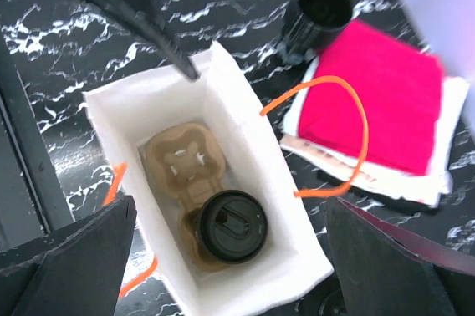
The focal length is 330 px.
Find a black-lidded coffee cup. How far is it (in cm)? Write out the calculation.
Location: (231, 222)
Endpoints: (207, 201), (258, 252)
Apparent size = √((258 − 207)² + (252 − 201)²) = 72 px
Real size ≈ 8.6 cm
Depth = focal length × real size / apparent size = 330 × 8.6 / 72 = 39.4 cm
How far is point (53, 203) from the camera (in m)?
0.483
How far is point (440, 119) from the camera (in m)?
0.554
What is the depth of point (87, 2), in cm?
18.5
